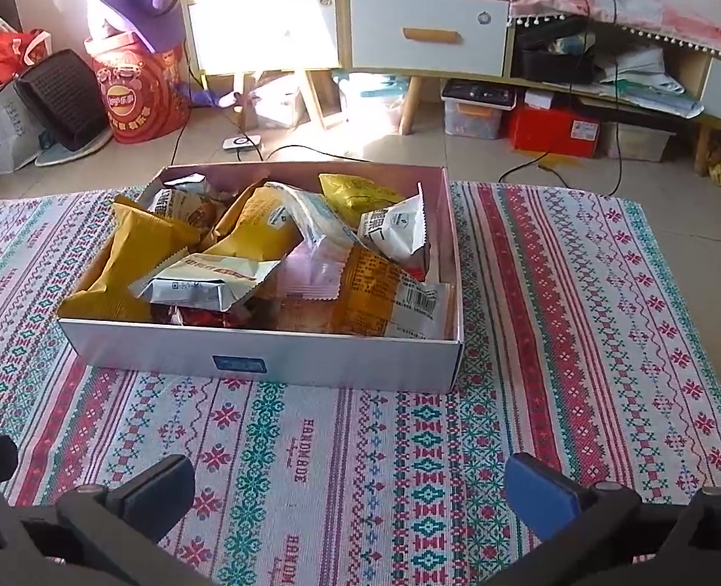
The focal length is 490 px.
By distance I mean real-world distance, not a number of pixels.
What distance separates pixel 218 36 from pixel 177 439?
1.120m

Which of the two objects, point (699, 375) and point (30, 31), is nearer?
point (699, 375)

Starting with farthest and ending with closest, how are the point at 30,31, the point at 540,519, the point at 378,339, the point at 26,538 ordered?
the point at 30,31, the point at 378,339, the point at 540,519, the point at 26,538

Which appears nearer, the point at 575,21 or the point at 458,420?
the point at 458,420

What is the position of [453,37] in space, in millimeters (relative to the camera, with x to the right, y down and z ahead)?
(218, -604, 1021)

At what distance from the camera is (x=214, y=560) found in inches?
8.22

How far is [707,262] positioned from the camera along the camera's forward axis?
0.921 meters

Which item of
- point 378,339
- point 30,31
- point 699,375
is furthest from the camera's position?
point 30,31

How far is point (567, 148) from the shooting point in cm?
117.2

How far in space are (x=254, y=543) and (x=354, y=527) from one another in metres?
0.052

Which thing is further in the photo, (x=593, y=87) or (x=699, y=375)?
(x=593, y=87)

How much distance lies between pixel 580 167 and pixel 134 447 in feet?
3.967

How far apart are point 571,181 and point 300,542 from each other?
3.629 feet

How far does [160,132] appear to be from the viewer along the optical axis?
130.8cm

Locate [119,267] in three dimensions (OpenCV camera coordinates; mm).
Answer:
(-155, -19, 288)

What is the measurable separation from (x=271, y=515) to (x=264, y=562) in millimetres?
26

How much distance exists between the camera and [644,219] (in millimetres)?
413

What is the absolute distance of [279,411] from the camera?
27.6cm

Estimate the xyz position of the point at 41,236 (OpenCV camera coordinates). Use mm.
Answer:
(-327, -67, 425)

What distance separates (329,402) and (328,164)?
0.690 feet

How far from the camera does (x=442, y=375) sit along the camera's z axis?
272 millimetres

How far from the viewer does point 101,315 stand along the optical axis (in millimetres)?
280

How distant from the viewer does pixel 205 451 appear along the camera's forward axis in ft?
0.837
